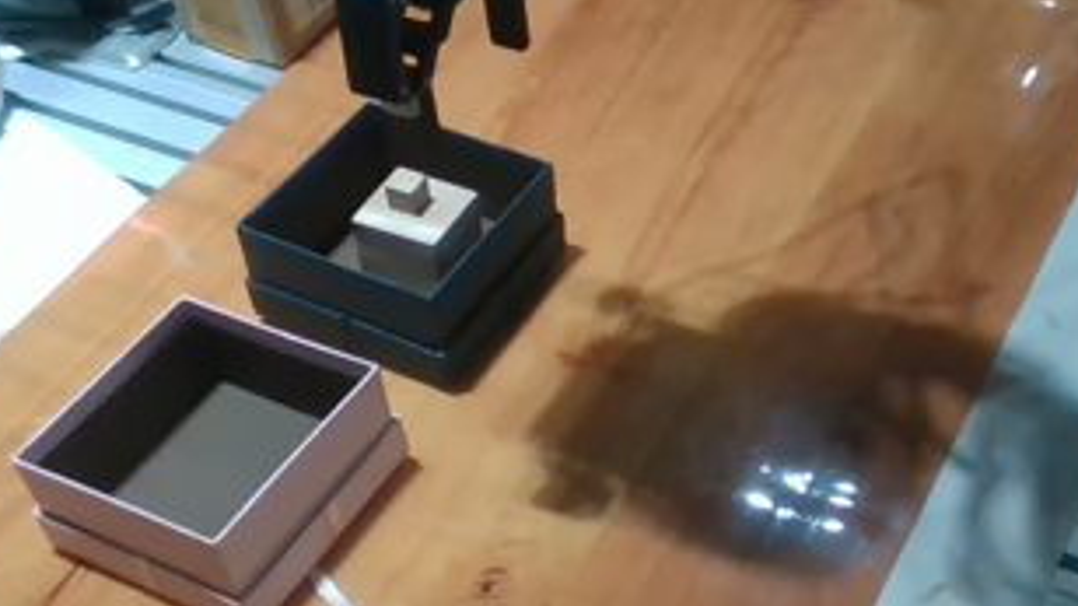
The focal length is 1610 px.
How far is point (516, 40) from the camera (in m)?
0.857
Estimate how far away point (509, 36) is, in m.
0.857
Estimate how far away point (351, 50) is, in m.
0.748
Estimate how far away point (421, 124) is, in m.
0.794
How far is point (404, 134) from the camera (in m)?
0.798
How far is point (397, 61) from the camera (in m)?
0.747
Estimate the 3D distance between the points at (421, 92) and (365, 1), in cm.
6.5
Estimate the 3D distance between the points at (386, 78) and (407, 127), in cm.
4.7
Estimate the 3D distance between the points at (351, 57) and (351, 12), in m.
0.024
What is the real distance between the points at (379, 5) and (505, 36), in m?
0.144
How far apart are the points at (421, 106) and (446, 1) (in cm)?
5.4
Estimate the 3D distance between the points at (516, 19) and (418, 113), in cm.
9.4
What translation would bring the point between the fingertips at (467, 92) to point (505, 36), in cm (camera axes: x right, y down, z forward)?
1.8, -3.4, 2.1
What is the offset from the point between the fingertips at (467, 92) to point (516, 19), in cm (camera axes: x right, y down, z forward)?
2.5, -4.0, 0.8
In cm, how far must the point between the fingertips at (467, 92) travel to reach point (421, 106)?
5.5
